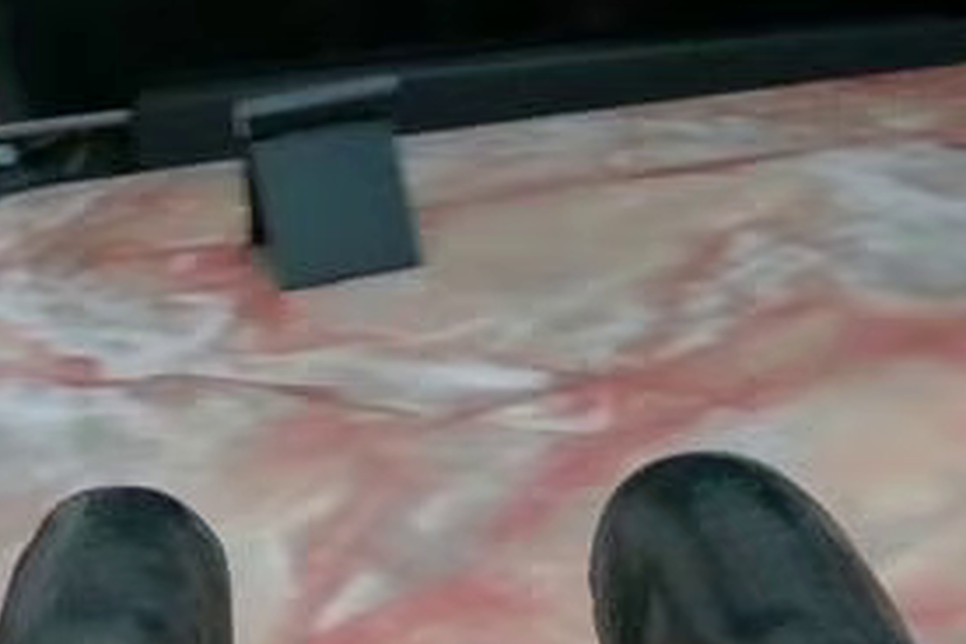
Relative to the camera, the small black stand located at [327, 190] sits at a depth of 24.0 inches.
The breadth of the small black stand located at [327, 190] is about 2.6 inches.
